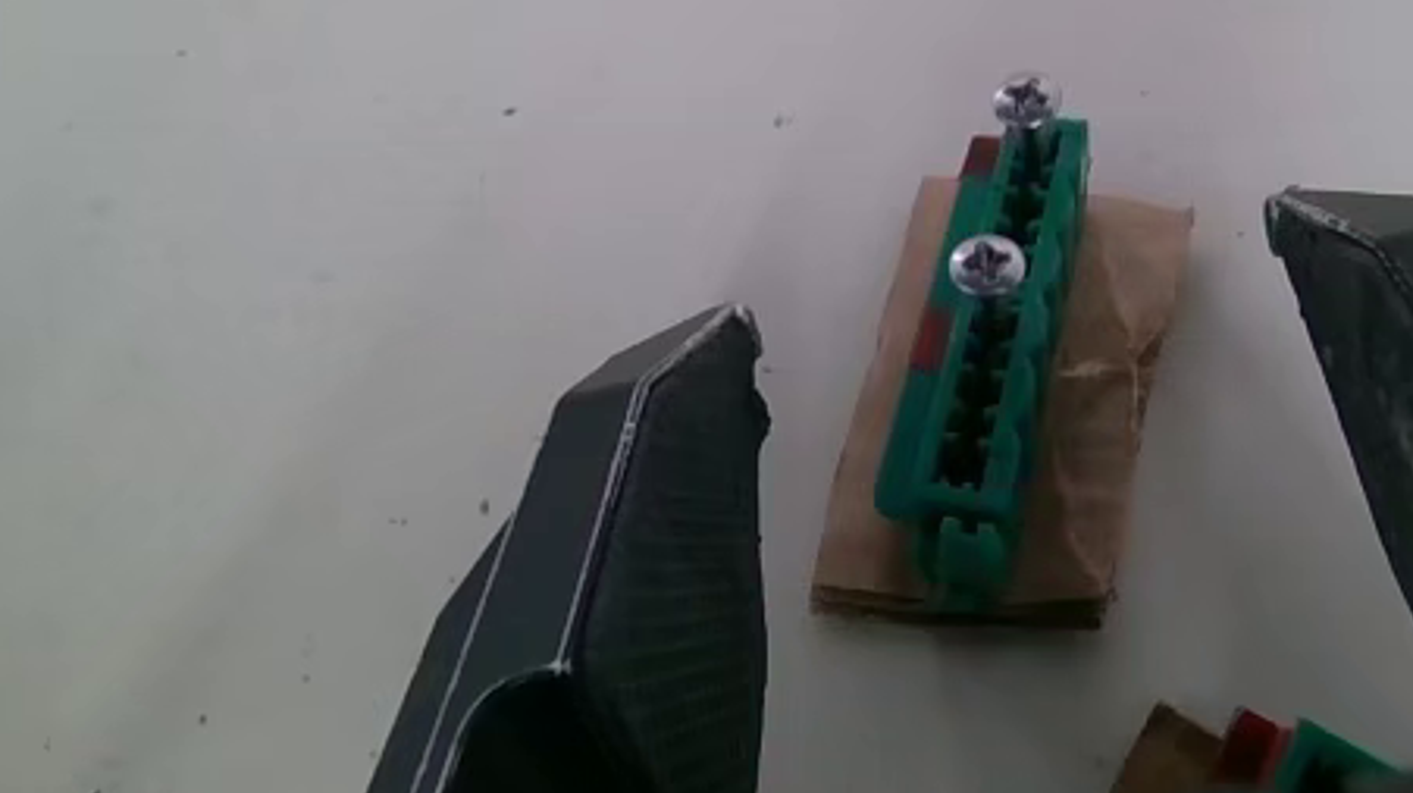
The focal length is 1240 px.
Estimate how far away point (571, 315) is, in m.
0.128
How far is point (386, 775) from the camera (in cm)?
6.1
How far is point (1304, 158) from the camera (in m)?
0.121
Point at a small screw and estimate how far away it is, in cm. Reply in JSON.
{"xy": [988, 264], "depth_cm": 10.1}
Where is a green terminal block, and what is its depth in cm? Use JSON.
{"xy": [960, 452], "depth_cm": 9.2}
